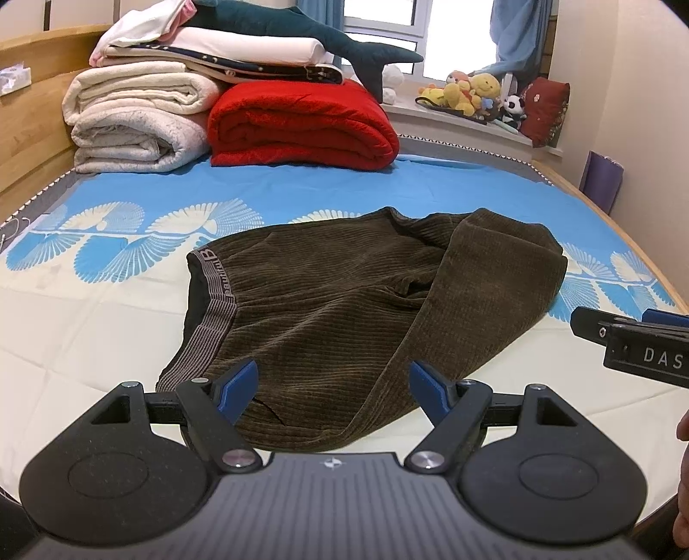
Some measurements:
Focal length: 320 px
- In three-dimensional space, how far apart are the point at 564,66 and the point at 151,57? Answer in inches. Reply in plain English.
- The vector from the point at 564,66 to the point at 151,57 has a length of 73.3 inches.
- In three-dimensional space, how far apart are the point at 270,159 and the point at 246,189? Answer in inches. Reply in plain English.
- The vector from the point at 270,159 to the point at 246,189 has a length of 7.2 inches.
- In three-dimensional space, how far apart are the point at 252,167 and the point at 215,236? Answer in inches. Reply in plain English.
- The vector from the point at 252,167 to the point at 215,236 has a length of 15.5 inches.
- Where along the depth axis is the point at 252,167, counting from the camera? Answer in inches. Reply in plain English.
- The camera is separated from the point at 252,167 by 35.2 inches.
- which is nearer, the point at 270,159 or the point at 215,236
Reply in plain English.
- Out of the point at 270,159 and the point at 215,236, closest to the camera is the point at 215,236.
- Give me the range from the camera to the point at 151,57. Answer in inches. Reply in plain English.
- The distance between the lens and the point at 151,57 is 27.6 inches.
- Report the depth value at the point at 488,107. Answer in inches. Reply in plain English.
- The point at 488,107 sits 52.3 inches from the camera.
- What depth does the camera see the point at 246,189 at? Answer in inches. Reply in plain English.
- The depth of the point at 246,189 is 30.6 inches.
